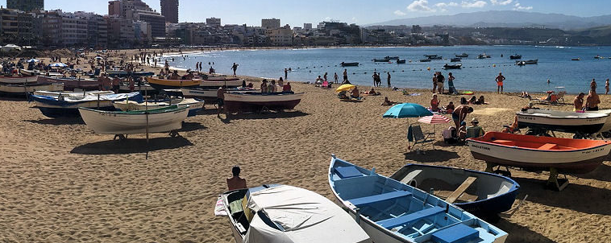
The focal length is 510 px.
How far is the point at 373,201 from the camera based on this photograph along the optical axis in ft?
23.8

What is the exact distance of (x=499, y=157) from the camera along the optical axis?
10.4m

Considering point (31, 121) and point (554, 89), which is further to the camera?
point (554, 89)

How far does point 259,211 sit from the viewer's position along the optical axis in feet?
20.2

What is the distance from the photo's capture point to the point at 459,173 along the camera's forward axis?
9.06 m

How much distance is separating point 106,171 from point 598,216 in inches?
405

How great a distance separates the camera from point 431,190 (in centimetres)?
903

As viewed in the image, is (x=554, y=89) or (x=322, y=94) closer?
(x=322, y=94)

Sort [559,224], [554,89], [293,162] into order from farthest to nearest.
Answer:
[554,89]
[293,162]
[559,224]

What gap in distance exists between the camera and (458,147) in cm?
1432

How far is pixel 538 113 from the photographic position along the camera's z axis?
49.2 ft

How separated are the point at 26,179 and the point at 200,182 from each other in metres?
3.83

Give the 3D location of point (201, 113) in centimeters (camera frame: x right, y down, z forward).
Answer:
(-449, -35, 2241)

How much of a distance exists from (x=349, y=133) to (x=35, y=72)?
36.3 m

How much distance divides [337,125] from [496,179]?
10.8 m

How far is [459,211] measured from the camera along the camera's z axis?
6852 millimetres

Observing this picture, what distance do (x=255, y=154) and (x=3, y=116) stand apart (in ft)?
43.9

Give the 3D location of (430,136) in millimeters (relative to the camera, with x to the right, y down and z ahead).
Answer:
(3811, 444, 15450)

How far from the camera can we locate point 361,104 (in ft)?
84.8

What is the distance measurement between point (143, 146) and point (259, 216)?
1027cm

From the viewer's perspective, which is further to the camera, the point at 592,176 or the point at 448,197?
the point at 592,176

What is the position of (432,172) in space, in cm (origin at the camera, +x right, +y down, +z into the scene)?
(232, 93, 934)

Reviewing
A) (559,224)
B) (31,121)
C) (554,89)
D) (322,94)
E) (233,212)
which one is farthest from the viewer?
(554,89)
